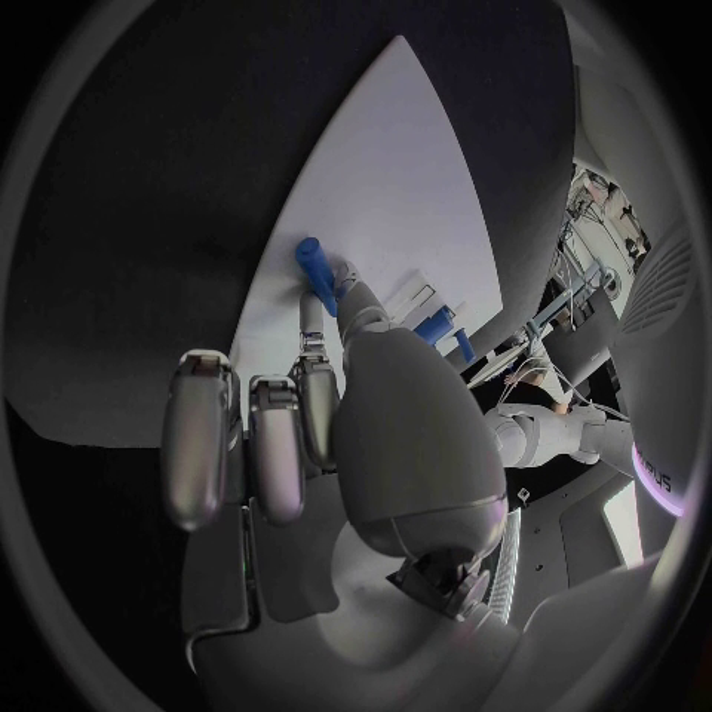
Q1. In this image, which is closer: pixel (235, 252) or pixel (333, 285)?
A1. pixel (235, 252)

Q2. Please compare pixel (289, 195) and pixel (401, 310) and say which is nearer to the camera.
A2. pixel (289, 195)

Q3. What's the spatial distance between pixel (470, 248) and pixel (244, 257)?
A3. 7.4 in

